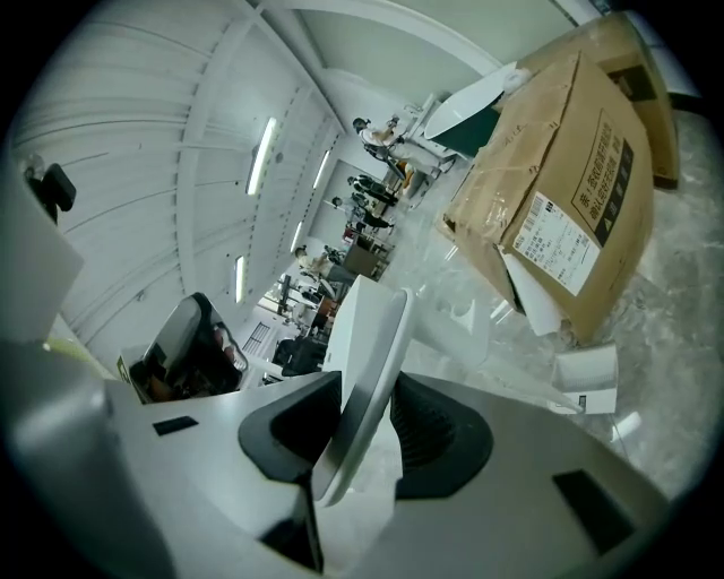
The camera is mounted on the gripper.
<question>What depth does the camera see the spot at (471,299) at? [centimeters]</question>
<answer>99.6</answer>
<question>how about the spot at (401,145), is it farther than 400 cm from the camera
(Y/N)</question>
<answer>N.</answer>
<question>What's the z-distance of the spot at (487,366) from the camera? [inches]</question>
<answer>27.8</answer>
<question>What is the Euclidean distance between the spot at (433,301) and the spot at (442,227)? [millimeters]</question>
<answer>722</answer>
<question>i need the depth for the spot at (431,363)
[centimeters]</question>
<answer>107.7</answer>
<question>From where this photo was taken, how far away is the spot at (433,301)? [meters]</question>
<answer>1.365</answer>
